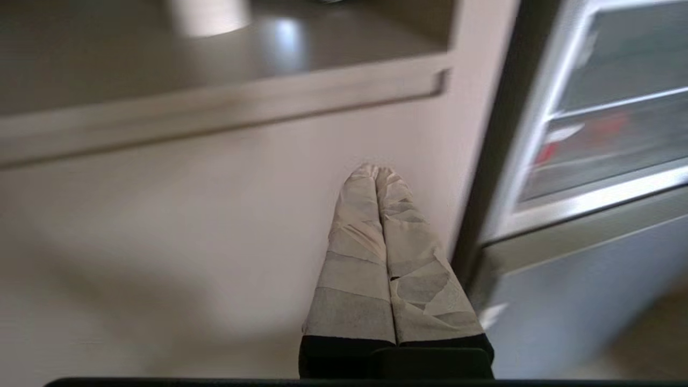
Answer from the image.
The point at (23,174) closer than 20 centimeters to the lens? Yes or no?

no

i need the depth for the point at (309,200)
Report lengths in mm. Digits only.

406

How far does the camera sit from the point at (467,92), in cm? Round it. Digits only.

40

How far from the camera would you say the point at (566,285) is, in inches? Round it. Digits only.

24

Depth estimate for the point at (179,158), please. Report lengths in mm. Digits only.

326

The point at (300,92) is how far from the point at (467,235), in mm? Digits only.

382

